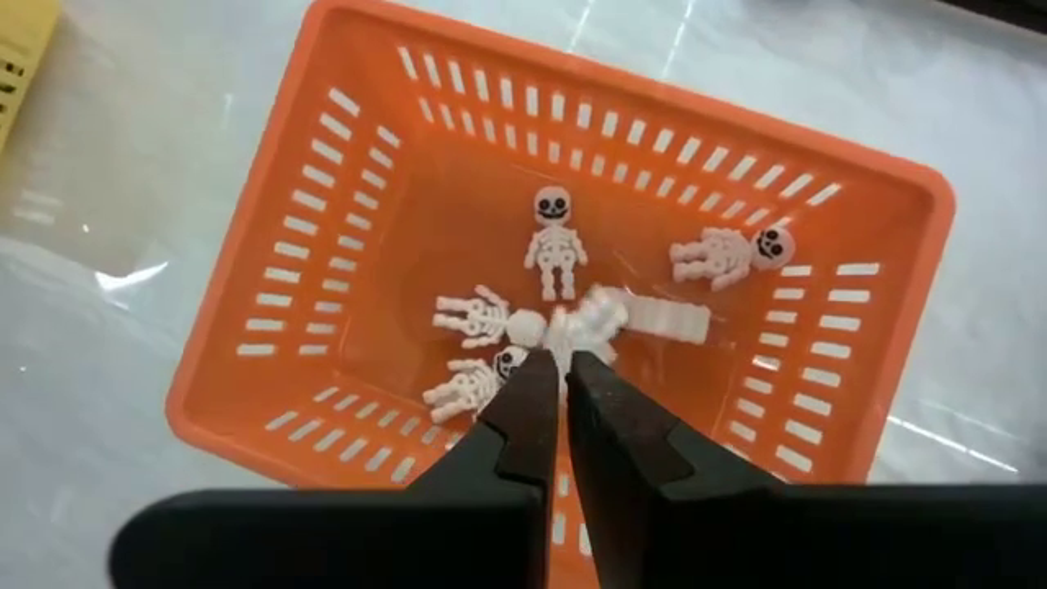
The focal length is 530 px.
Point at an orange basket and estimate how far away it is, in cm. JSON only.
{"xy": [346, 215], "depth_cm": 15.7}
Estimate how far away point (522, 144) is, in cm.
16.4
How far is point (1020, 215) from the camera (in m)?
0.166
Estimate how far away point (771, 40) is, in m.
0.175
